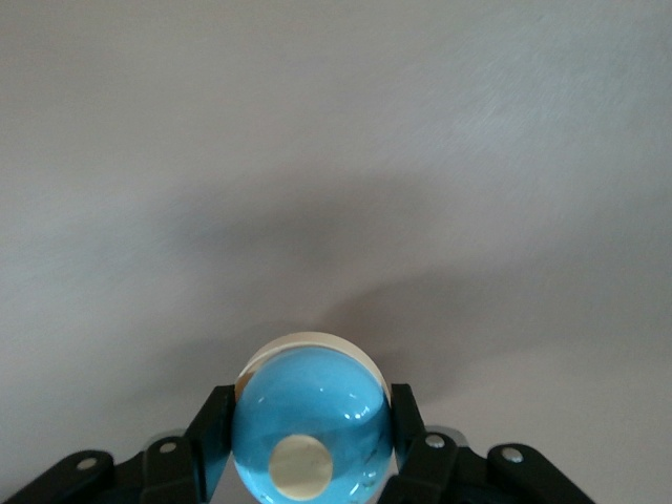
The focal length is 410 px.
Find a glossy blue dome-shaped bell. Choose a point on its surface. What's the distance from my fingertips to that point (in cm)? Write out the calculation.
Where the fingertips would meet: at (311, 401), depth: about 16.4 cm
Glossy blue dome-shaped bell: at (311, 419), depth: about 12.6 cm
Ahead = object depth - fingertip depth = 12.6 - 16.4 = -3.8 cm
Right of the fingertips: about 0.2 cm
Down from the fingertips: about -0.8 cm
Straight-line distance = sqrt(ahead^2 + right^2 + down^2) = sqrt((-3.8)^2 + 0.2^2 + (-0.8)^2) = 3.9 cm
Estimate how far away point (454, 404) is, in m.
0.199
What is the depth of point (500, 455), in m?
0.104
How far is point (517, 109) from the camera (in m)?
0.170
